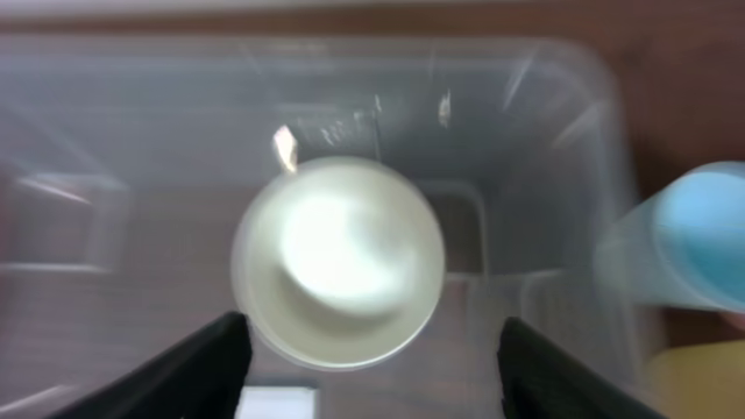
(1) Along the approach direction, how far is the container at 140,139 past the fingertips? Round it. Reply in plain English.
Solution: The gripper's remaining advance to be level with the container at 140,139 is 15 centimetres.
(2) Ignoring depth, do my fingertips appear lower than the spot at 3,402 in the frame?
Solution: No.
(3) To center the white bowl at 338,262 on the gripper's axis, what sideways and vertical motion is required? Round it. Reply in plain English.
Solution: The in-plane displacement from the gripper axis to the white bowl at 338,262 amounts to 2 centimetres left and 5 centimetres down.
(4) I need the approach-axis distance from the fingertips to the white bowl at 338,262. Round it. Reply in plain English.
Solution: For the fingertips to be even with the white bowl at 338,262, the arm must advance 12 centimetres.
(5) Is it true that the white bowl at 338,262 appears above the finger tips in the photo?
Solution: Yes.
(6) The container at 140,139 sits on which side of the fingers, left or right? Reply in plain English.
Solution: Relative to my fingers, the container at 140,139 is on my left.
